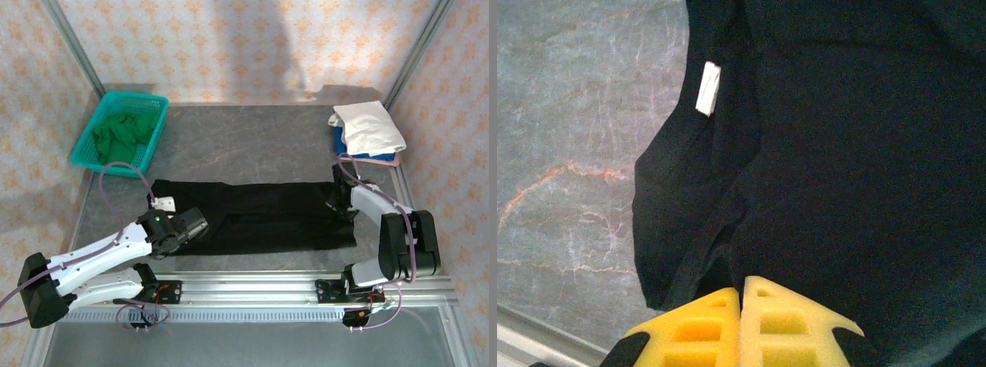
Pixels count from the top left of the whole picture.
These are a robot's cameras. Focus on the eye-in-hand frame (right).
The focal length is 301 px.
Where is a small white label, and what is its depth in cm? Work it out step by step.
Pixel: (708, 89)
Edges: (703, 113), (714, 64)
Span in pixels = √((714 - 703)² + (113 - 64)²) = 50 px
Actual span ≈ 3.4 cm
Distance = focal length × actual span / span in pixels = 301 × 3.4 / 50 = 20.5 cm
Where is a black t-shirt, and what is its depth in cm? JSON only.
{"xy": [841, 153], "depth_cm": 17.5}
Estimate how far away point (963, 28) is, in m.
0.168
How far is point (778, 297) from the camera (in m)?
0.079
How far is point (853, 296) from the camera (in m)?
0.160
